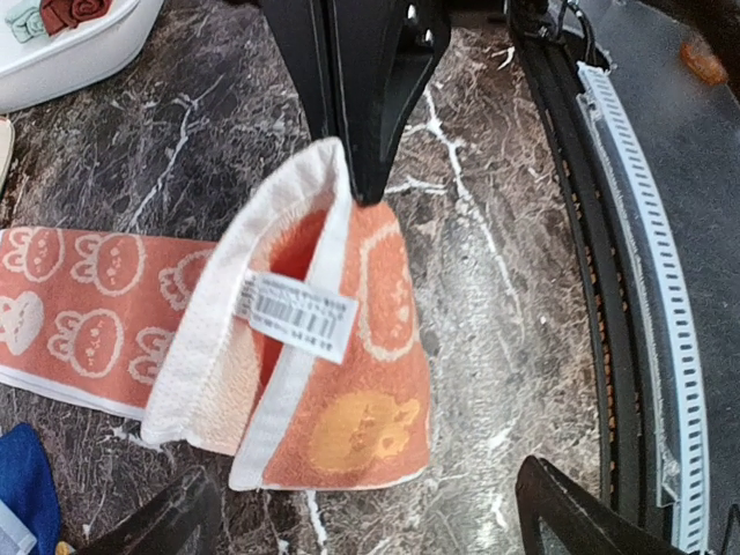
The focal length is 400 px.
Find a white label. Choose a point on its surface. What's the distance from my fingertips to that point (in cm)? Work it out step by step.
Where the fingertips would meet: at (369, 489), depth ≈ 9.2 cm
White label: at (294, 312), depth ≈ 11.1 cm
Forward = object depth − fingertip depth = 11.1 − 9.2 = 1.9 cm
Right of the fingertips ≈ -2.1 cm
Down from the fingertips ≈ -4.4 cm
Distance = √(forward² + right² + down²) = √(1.9² + (-2.1)² + (-4.4)²) = 5.2 cm
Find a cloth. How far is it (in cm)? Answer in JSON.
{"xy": [60, 14], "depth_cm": 33.6}
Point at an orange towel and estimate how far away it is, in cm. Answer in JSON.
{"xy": [121, 324], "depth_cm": 23.5}
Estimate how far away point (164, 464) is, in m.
0.212
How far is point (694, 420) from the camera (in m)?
0.236
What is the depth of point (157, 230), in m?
0.270
